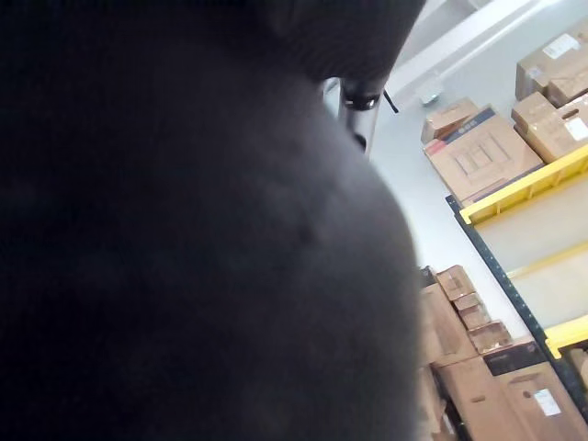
Give the depth of the spot at (339,57) relative to the camera. Measure in inches. Answer in JSON. Answer: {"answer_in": 3}
Give me the depth of the spot at (286,237). Measure in inches. Answer in JSON. Answer: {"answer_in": 3}
camera to the spot at (220,358) distance pls
Measure in inches. Answer in JSON. Answer: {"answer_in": 3}
Which object lies further away from the lens, the spot at (378,332) or the spot at (43,275)? Answer in JSON. Answer: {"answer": "spot at (378,332)"}
Tell me the distance from the camera to the spot at (312,94). Measure in inches. Answer in JSON. Answer: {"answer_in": 3}
Based on this photo, what's the distance between the spot at (43,275) and the spot at (175,296) (inches)? Answer in JSON. Answer: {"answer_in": 1}
Depth of the spot at (175,296) from the viewer (inches)? Answer in JSON. Answer: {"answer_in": 3}
